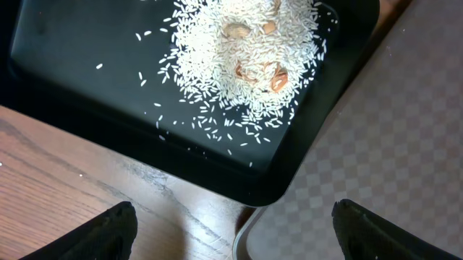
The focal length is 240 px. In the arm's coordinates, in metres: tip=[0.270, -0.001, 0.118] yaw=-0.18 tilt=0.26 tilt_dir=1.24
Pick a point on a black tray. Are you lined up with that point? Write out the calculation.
Black tray: at (79, 108)
Spot straight below the gripper: (226, 140)
Gap right in the picture ≈ -0.131 m
Gap up in the picture ≈ 0.029 m
Picture right, in the arm's axes = (cos(yaw), sin(yaw)) = (cos(-0.18), sin(-0.18)) = (0.984, -0.179)
Picture up, in the arm's axes = (-sin(yaw), cos(yaw)) = (0.179, 0.984)
Move = gap right · picture right + gap up · picture up = -0.131 · (0.984, -0.179) + 0.029 · (0.179, 0.984) = (-0.124, 0.052) m
Goal = tip + move = (0.270, -0.001) + (-0.124, 0.052) = (0.146, 0.051) m
Length of the move = √((-0.124)² + 0.052²) = 0.134 m
Lined up (within 0.02 m)? 0.134 ≥ 0.02, so no
